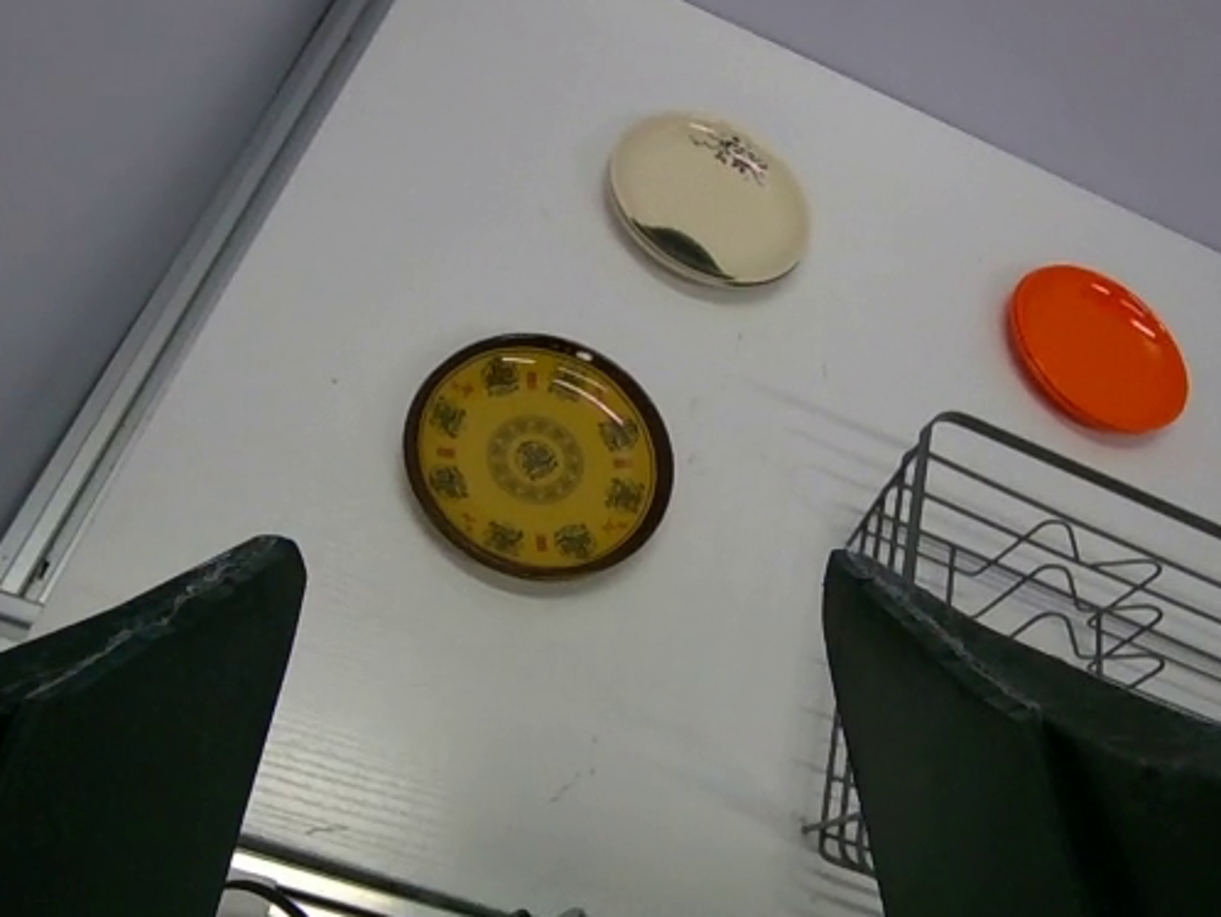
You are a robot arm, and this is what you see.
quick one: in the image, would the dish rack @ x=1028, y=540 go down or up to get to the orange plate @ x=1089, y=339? up
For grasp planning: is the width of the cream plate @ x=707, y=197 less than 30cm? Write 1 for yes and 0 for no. 1
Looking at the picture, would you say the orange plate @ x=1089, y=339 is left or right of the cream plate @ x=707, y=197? right
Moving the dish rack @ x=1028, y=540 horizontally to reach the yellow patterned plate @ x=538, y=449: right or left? left
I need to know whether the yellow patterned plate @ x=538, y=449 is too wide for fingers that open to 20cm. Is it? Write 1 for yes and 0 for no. 0
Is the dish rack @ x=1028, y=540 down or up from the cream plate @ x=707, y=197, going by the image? down
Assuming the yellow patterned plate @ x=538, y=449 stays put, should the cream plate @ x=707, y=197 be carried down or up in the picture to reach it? down
